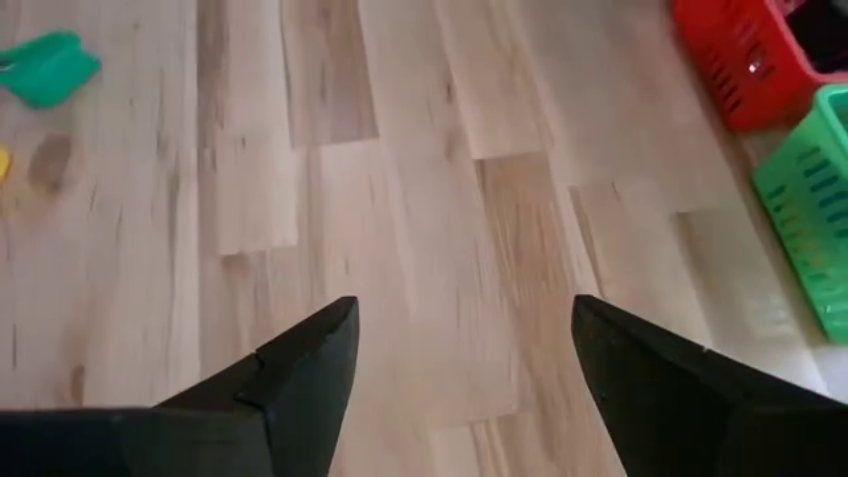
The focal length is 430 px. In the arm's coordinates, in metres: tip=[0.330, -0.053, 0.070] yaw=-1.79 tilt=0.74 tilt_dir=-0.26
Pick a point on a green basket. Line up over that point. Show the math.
Green basket: at (815, 211)
Where the gripper would land: (449, 352)
Error right in the picture ≈ 0.159 m
Error up in the picture ≈ 0.058 m
Picture right, in the arm's axes = (cos(yaw), sin(yaw)) = (cos(-1.79), sin(-1.79)) = (-0.217, -0.976)
Picture up, in the arm's axes = (-sin(yaw), cos(yaw)) = (0.976, -0.217)
Move = error right × picture right + error up × picture up = 0.159 × (-0.217, -0.976) + 0.058 × (0.976, -0.217) = (0.022, -0.168) m
Target = tip + move = (0.330, -0.053) + (0.022, -0.168) = (0.352, -0.221) m
Length of the move = √(0.022² + (-0.168)²) = 0.169 m
Lined up before the move (within 0.02 m)? 0.169 ≥ 0.02, so no
